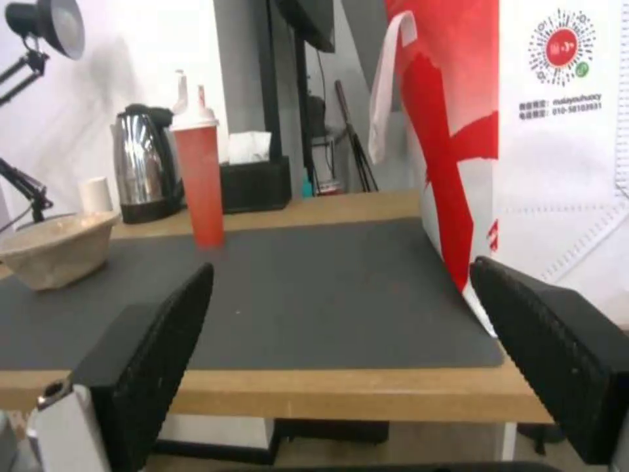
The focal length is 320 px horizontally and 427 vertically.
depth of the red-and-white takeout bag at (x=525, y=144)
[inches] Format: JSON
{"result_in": 11}
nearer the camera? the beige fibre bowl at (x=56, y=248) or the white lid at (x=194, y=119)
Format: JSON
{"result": "beige fibre bowl"}
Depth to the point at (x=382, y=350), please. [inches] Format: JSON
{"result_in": 12}
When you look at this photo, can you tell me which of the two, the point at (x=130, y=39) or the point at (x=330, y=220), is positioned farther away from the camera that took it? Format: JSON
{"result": "point at (x=130, y=39)"}
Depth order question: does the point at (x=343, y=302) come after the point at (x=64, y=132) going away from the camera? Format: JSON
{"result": false}
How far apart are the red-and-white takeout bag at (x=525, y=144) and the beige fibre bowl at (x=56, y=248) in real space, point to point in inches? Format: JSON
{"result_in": 25}
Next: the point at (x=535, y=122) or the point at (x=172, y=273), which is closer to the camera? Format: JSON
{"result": "point at (x=535, y=122)"}
